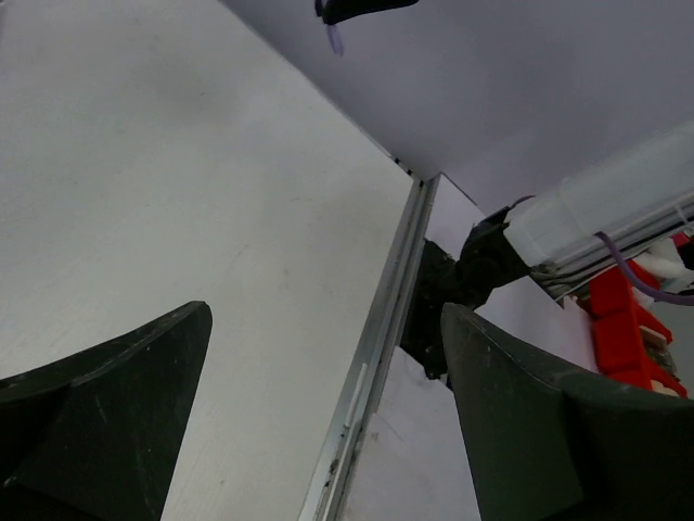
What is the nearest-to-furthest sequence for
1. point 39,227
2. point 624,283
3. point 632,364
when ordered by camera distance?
point 39,227 → point 632,364 → point 624,283

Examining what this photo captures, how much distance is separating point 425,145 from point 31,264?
60.4cm

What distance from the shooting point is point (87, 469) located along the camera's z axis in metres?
0.080

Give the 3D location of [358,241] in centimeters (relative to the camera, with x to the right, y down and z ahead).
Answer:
(2.5, -2.9, 54.1)

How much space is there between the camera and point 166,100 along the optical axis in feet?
1.496

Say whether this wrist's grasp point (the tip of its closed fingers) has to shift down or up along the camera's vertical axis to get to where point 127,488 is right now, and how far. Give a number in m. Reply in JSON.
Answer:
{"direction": "down", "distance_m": 0.034}

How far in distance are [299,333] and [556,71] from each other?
20.76 inches

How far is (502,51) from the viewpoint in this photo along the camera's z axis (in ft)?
2.002

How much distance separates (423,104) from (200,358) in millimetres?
645

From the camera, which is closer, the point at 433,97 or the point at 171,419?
the point at 171,419

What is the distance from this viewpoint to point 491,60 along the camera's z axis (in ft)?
2.037

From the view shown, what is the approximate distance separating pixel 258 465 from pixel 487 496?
27.0cm

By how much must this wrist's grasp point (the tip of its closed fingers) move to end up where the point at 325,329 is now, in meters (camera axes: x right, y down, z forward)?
(-0.008, 0.050, 0.291)

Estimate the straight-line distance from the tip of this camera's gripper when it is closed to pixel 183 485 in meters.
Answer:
0.225

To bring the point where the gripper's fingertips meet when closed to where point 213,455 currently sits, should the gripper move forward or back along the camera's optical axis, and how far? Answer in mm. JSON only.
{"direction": "forward", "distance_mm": 167}

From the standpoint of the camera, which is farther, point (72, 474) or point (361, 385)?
point (361, 385)

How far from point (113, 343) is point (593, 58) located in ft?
2.292

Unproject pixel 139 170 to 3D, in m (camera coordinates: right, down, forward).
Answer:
(-0.186, -0.087, 0.394)

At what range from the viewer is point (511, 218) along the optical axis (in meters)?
0.453

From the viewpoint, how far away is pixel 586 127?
2.106ft

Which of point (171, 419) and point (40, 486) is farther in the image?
point (171, 419)

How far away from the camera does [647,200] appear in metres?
0.374

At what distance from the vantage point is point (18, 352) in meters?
0.273

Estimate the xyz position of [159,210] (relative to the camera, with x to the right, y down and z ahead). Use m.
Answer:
(-0.163, -0.050, 0.387)

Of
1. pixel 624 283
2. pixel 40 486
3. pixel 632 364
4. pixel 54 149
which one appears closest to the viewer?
pixel 40 486

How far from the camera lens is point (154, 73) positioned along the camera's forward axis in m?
0.464

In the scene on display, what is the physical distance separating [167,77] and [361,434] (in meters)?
0.435
